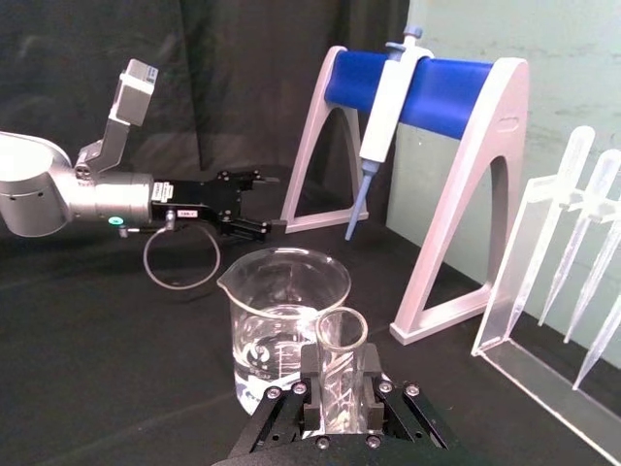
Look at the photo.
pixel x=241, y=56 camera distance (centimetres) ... 80
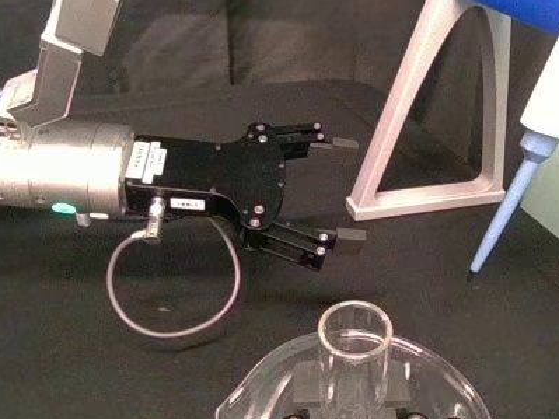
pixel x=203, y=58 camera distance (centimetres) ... 75
